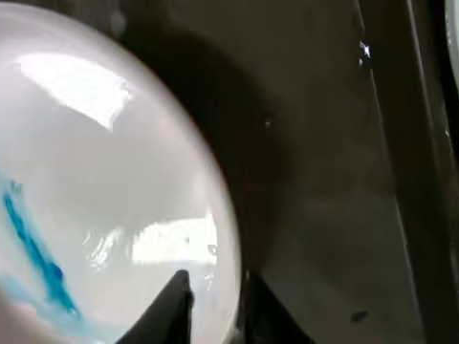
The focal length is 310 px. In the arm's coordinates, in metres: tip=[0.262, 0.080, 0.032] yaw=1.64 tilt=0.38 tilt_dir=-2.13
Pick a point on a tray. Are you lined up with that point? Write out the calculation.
Tray: at (325, 191)
Going straight down, the gripper lands at: (244, 238)
Gap right in the picture ≈ 0.031 m
Gap up in the picture ≈ 0.022 m
Picture right, in the arm's axes = (cos(yaw), sin(yaw)) = (cos(1.64), sin(1.64)) = (-0.069, 0.998)
Picture up, in the arm's axes = (-sin(yaw), cos(yaw)) = (-0.998, -0.069)
Move = gap right × picture right + gap up × picture up = 0.031 × (-0.069, 0.998) + 0.022 × (-0.998, -0.069) = (-0.024, 0.029) m
Goal = tip + move = (0.262, 0.080) + (-0.024, 0.029) = (0.238, 0.109) m
Distance to move = √((-0.024)² + 0.029²) = 0.038 m
Lined up (within 0.02 m)? 0.038 ≥ 0.02, so no
